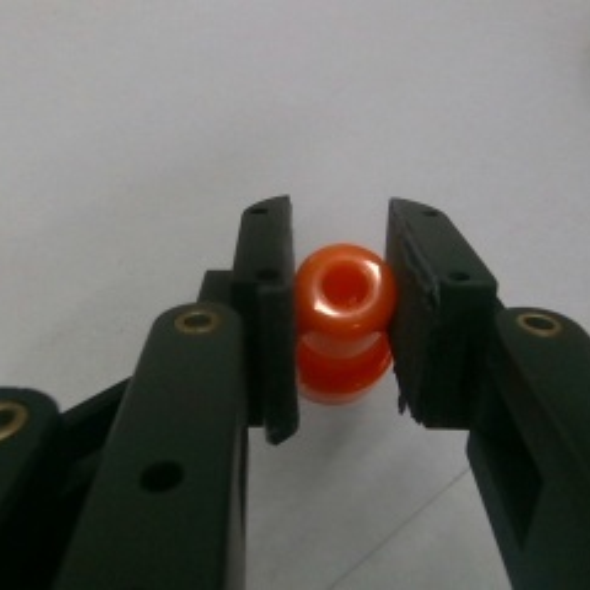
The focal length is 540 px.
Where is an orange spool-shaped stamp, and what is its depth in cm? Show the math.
Pixel: (342, 279)
Endpoints: (345, 244), (345, 401)
Span in the image = 401 - 244 = 157 px
Actual span ≈ 3.3 cm
Depth = focal length · actual span / span in the image = 540 · 3.3 / 157 = 11.4 cm
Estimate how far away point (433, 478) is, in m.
0.126
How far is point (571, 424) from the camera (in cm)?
6.0
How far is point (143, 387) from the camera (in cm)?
6.5
